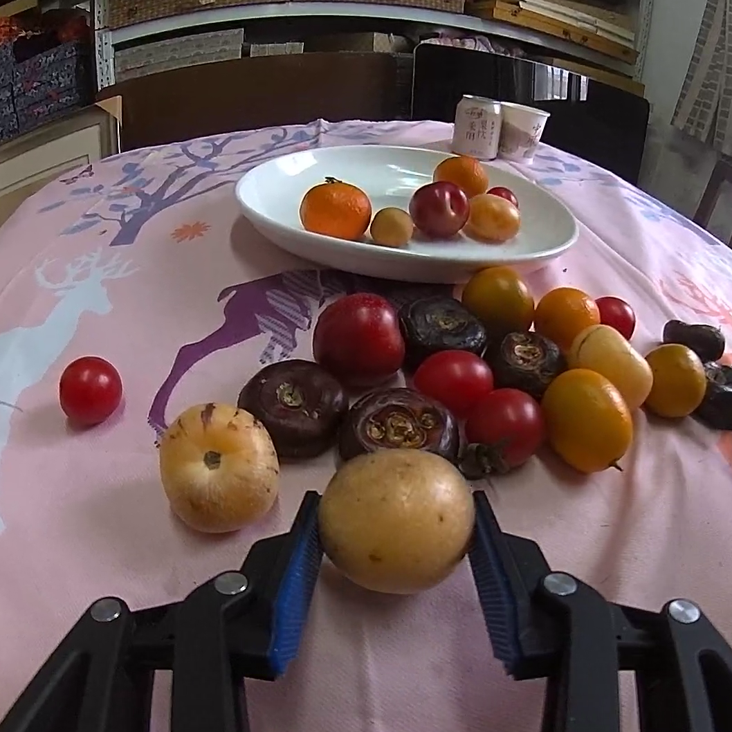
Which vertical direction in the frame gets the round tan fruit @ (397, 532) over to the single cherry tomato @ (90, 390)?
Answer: up
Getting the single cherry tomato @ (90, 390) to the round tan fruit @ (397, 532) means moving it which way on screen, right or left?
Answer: right
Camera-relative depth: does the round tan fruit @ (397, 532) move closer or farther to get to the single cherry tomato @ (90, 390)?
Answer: farther
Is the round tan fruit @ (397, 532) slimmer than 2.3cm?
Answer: no
